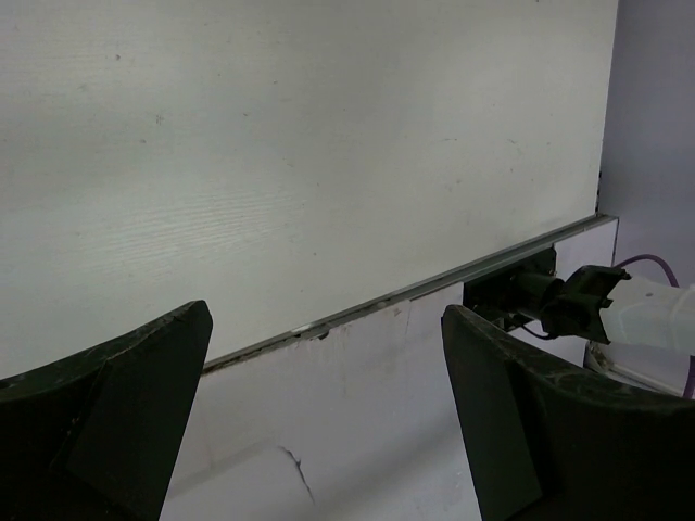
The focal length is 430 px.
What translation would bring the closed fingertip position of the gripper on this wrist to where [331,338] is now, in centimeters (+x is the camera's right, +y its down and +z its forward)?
(-0.3, 5.9, 29.2)

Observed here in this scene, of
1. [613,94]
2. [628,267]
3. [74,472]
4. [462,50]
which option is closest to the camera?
[74,472]

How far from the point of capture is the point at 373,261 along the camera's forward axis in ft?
1.488

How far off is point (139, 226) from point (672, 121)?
73.4 cm

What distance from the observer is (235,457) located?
1.371ft

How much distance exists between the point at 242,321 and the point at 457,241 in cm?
28.1

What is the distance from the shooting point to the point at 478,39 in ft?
1.515

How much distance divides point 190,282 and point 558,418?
32.1cm

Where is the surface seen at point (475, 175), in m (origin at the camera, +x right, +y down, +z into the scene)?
(0.163, -0.107, 0.510)

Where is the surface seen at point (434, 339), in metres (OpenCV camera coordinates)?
(0.120, 0.094, 0.538)

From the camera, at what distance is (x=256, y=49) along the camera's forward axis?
333 millimetres

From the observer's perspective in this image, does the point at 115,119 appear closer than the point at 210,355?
Yes

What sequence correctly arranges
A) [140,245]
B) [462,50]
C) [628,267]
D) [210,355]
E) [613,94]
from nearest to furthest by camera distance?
[140,245]
[210,355]
[462,50]
[613,94]
[628,267]

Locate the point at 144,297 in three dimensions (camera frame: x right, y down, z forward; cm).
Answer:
(-15.2, 2.6, 33.1)

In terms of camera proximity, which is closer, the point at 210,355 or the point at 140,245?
the point at 140,245

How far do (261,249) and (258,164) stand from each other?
73mm

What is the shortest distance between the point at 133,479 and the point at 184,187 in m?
0.265

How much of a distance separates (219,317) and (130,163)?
144mm

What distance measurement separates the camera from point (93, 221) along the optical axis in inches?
11.78

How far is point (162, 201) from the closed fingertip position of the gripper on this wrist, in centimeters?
22.4

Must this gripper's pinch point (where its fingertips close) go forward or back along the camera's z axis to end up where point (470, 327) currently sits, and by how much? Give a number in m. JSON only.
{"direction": "back", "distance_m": 0.031}

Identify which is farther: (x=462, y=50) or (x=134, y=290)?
(x=462, y=50)

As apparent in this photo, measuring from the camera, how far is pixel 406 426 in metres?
0.562

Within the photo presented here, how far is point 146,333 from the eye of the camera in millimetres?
110

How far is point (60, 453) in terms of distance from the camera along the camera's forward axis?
72 millimetres

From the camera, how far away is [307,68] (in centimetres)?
36.0

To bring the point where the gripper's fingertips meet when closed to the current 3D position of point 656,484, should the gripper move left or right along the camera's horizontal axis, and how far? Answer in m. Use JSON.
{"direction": "right", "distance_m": 0.045}
